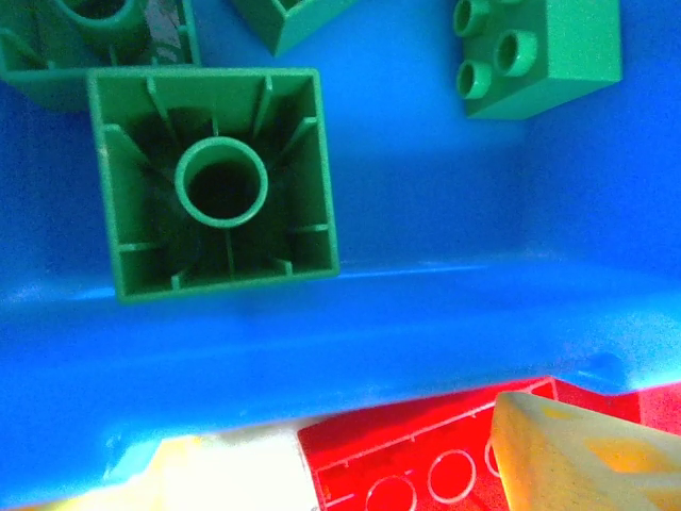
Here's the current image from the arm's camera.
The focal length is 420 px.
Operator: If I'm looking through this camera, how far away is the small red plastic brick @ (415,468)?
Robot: Approx. 102mm.
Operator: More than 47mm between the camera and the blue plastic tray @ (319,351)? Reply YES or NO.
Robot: YES.
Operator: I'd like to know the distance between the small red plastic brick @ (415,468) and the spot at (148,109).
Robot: Approx. 97mm.
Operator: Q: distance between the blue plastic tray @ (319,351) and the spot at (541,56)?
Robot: Approx. 80mm.
